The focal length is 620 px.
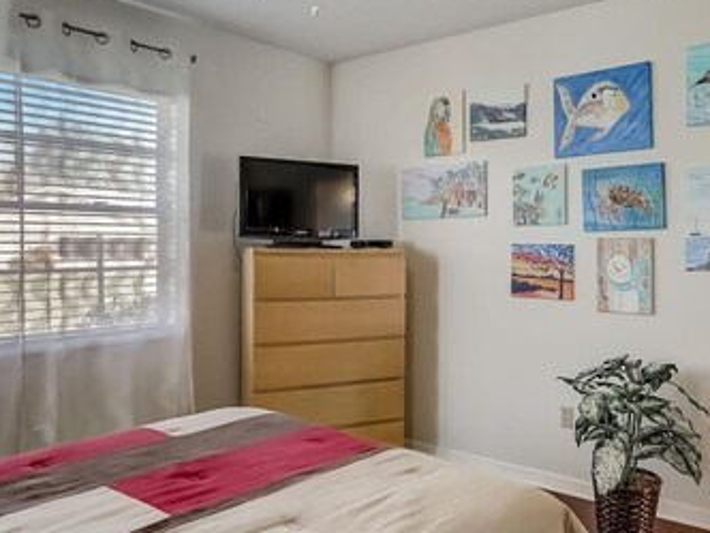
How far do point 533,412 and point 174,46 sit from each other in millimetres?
2708

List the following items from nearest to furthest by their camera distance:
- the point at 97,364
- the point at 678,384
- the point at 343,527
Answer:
the point at 343,527 → the point at 678,384 → the point at 97,364

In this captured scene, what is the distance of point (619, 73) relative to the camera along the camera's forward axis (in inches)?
108

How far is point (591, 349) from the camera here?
293 cm

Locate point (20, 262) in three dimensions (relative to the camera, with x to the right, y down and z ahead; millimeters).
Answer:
(-1377, -29, 2951)

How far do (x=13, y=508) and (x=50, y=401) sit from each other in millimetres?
1566

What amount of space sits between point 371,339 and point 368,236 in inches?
30.0

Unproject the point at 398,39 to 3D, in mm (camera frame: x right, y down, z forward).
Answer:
(272, -1338, 3595)

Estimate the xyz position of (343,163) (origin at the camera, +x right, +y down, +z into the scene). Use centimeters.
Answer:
(-5, -67, 406)

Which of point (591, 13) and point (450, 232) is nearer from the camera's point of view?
point (591, 13)

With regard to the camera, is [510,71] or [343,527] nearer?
[343,527]

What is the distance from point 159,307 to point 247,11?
62.2 inches

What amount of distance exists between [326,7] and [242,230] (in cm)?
125

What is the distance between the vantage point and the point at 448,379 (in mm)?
3580

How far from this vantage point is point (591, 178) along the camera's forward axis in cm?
288

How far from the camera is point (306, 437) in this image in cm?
196

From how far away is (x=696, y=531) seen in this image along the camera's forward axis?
2.53 m

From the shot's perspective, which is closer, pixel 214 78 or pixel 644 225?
pixel 644 225

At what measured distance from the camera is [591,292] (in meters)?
2.91

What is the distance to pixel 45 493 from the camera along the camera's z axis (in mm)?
1639

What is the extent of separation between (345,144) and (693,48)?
2.24 meters

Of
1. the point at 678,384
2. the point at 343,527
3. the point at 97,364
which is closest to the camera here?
the point at 343,527

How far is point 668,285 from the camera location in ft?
8.64
